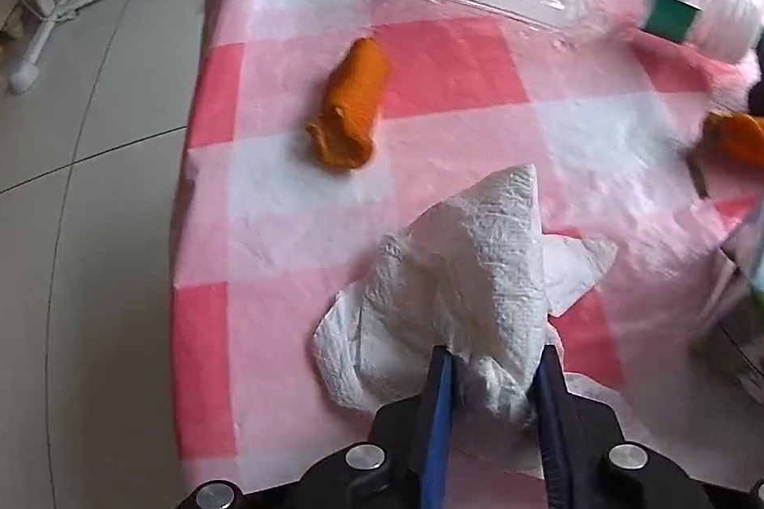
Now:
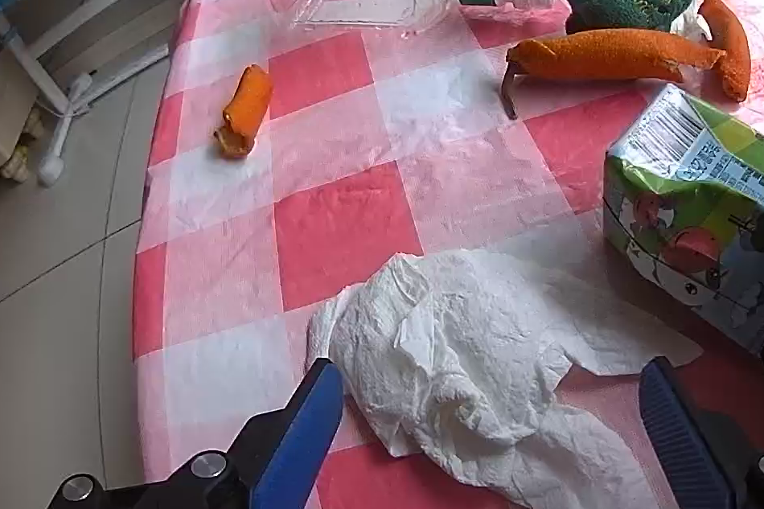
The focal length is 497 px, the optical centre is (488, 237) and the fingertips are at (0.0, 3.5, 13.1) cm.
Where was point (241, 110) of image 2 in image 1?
[356, 103]
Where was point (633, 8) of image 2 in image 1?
out of view
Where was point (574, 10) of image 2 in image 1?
out of view
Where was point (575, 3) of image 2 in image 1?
out of view
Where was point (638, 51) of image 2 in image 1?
out of view
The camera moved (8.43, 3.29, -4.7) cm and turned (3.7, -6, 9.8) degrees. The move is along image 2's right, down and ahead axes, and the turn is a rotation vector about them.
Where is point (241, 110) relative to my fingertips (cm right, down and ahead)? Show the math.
Match in image 1: (356, 103)
Lens distortion: too large to triangulate
Estimated depth ≈ 20.9 cm
Right of the camera ≈ -11.7 cm
Down from the camera ≈ -6.0 cm
From the fingertips = (right, down, depth) − fingertips = (-11.7, -6.0, 20.9) − (0.0, 3.5, 13.1) = (-11.7, -9.5, 7.8) cm
Would closing now pinch that exact spot? no
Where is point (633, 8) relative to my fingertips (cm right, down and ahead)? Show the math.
Match in image 1: out of view, so can't triangulate
Estimated depth ≈ 20.5 cm
Right of the camera ≈ 6.7 cm
Down from the camera ≈ -10.6 cm
From the fingertips = (right, down, depth) − fingertips = (6.7, -10.6, 20.5) − (0.0, 3.5, 13.1) = (6.7, -14.1, 7.4) cm
Would closing now pinch that exact spot? no
